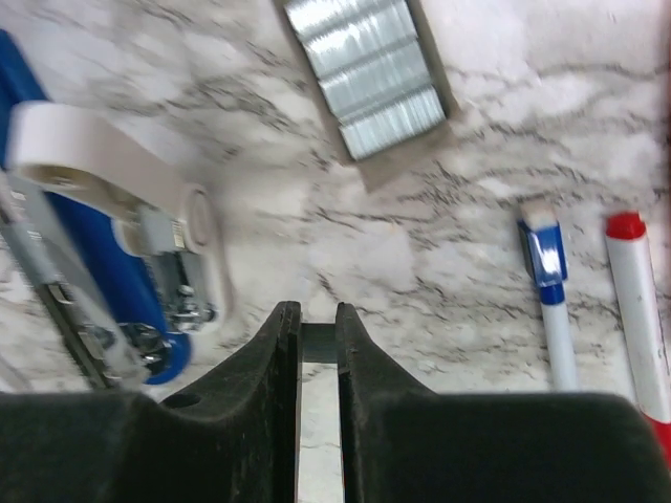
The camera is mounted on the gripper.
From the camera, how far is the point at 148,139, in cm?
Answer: It's about 17.3 centimeters away.
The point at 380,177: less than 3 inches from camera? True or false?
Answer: false
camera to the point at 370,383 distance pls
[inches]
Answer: It's 3.2 inches away.
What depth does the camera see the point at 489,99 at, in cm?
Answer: Approximately 15.7 centimeters.
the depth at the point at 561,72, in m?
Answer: Approximately 0.152 meters.
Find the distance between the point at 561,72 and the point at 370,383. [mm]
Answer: I'd say 129 millimeters.
